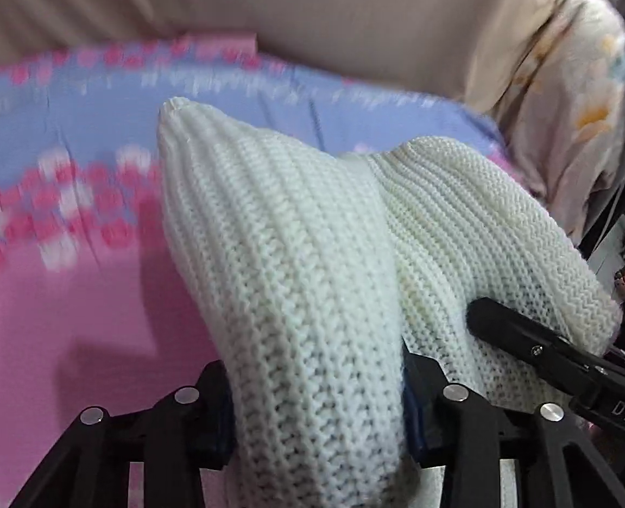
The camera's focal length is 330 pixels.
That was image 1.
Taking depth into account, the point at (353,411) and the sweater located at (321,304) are 3 centimeters apart.
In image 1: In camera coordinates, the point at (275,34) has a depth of 46 centimeters.
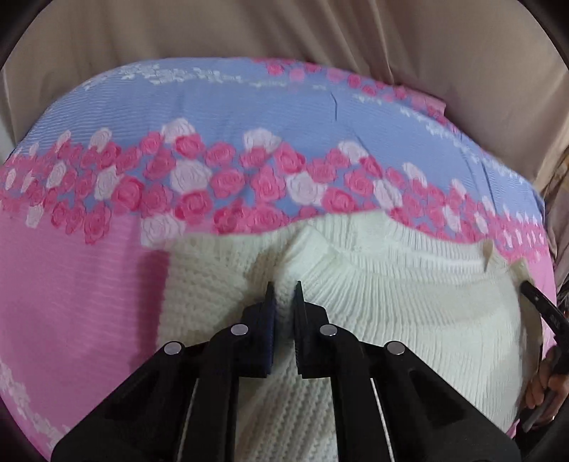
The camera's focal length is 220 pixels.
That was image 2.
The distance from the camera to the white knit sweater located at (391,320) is 12 centimeters.
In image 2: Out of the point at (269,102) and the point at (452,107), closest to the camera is the point at (269,102).
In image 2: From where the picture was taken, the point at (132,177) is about 16 centimeters away.
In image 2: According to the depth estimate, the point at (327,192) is 19 centimeters from the camera.
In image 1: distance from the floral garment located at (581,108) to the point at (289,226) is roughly 79 centimeters
